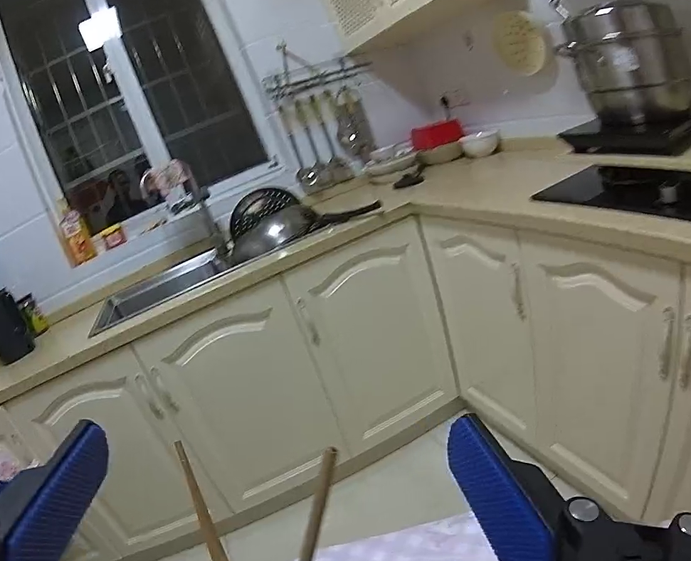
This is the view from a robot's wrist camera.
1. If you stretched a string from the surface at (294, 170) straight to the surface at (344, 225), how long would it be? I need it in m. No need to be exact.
Roughly 0.6 m
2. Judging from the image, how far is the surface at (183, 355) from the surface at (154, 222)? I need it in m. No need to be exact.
Roughly 0.7 m
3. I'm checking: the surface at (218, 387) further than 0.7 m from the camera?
Yes
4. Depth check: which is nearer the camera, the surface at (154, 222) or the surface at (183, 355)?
The surface at (183, 355)
